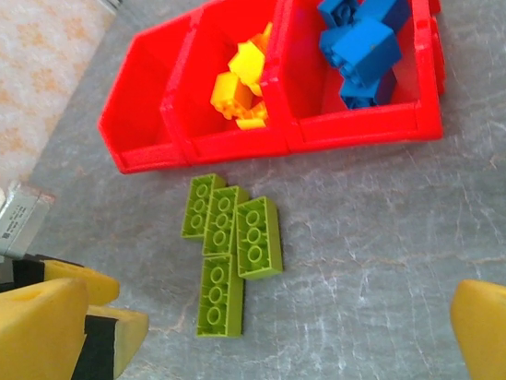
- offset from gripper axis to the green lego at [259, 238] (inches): 0.4 left, 4.6 down
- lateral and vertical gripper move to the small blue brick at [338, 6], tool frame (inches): 2.5 right, 2.2 up
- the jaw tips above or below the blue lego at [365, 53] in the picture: below
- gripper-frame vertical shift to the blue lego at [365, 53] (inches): 1.1 up
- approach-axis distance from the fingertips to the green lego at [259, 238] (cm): 17.3
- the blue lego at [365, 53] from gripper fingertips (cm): 22.1
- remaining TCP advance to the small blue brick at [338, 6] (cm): 29.9
